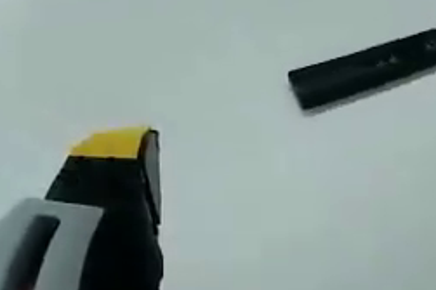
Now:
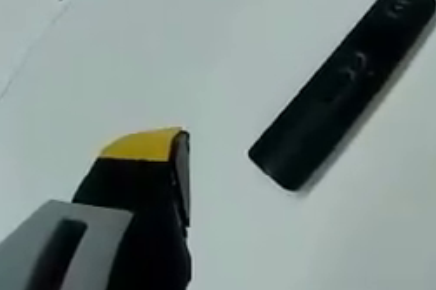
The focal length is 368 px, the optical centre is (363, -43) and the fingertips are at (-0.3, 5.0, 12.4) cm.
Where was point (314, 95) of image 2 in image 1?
[350, 63]
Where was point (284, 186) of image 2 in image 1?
[301, 104]
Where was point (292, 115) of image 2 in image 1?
[330, 67]
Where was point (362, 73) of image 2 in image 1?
[387, 66]
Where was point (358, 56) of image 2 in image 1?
[390, 56]
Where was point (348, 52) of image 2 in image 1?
[385, 51]
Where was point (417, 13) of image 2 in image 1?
out of view
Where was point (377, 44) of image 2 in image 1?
[406, 55]
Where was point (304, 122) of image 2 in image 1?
[337, 74]
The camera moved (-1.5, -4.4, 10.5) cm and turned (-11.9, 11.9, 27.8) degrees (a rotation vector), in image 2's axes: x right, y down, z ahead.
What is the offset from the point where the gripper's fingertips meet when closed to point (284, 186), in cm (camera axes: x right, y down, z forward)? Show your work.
Same point in image 1: (301, 104)
Lens distortion: too large to triangulate
Depth ~ 16.8 cm
Right of the camera ~ -4.3 cm
Down from the camera ~ 12.4 cm
From the fingertips = (right, down, depth) - fingertips = (-4.3, 12.4, 16.8) - (-0.3, 5.0, 12.4) = (-4.0, 7.4, 4.4) cm
Is that point where the fingertips would close? no
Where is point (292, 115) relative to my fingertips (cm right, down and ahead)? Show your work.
Same point in image 1: (330, 67)
Lens distortion: too large to triangulate
Depth ~ 19.8 cm
Right of the camera ~ -4.1 cm
Down from the camera ~ 9.2 cm
From the fingertips = (right, down, depth) - fingertips = (-4.1, 9.2, 19.8) - (-0.3, 5.0, 12.4) = (-3.8, 4.2, 7.4) cm
Is that point where the fingertips would close? no
